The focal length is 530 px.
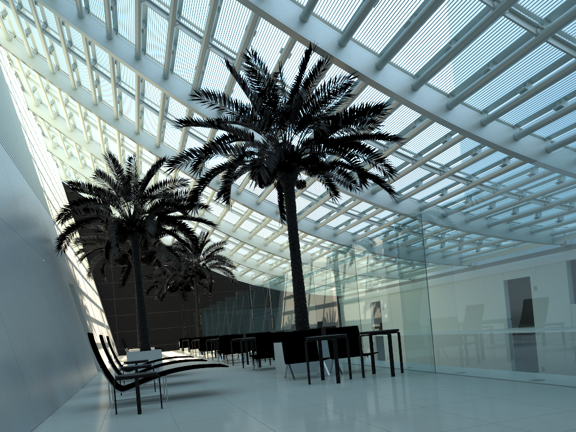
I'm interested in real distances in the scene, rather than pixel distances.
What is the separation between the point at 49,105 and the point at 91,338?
2189 centimetres

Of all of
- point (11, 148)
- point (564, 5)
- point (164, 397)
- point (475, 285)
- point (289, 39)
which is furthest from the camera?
point (11, 148)

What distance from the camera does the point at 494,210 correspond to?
23.5 ft

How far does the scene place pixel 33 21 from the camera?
2013 cm

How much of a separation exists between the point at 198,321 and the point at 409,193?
51.9 feet

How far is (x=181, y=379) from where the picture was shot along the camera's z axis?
11551mm

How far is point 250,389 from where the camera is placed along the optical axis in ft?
27.7

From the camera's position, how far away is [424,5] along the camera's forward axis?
11.1m

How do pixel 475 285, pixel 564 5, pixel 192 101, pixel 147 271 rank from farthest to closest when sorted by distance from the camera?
pixel 147 271 → pixel 192 101 → pixel 564 5 → pixel 475 285

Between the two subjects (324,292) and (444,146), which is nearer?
(324,292)

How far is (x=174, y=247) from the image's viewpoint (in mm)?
22879

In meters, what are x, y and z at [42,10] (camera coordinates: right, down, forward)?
(-8.15, -6.69, 19.47)

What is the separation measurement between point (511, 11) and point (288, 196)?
5334 millimetres

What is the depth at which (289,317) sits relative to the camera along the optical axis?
53.9 ft

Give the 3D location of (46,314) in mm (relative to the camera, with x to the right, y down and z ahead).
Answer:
(-4770, 1921, 10400)

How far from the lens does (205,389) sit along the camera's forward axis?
9.10 m

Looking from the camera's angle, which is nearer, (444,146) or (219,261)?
(444,146)

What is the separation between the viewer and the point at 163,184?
17000 millimetres

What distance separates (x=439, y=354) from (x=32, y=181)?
14069mm

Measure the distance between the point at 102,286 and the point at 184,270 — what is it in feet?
46.3

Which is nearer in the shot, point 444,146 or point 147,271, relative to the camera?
point 444,146

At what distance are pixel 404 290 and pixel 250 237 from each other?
70.4ft

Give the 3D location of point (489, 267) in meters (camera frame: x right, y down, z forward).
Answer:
(2.74, 0.69, 7.19)
